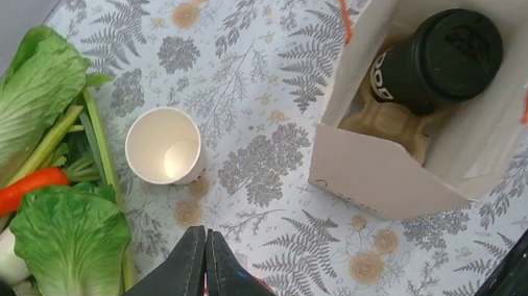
To fit around the takeout coffee at (x=441, y=57), the fingers should spread 3 in.
The open paper bag at (x=374, y=169) is at a depth of 12 in.
Of the cardboard carrier at (x=397, y=120) and the takeout coffee at (x=441, y=57), the more remote from the camera is the cardboard carrier.
Measured from the camera, the lidless white cup at (x=163, y=145) is 22 in away.
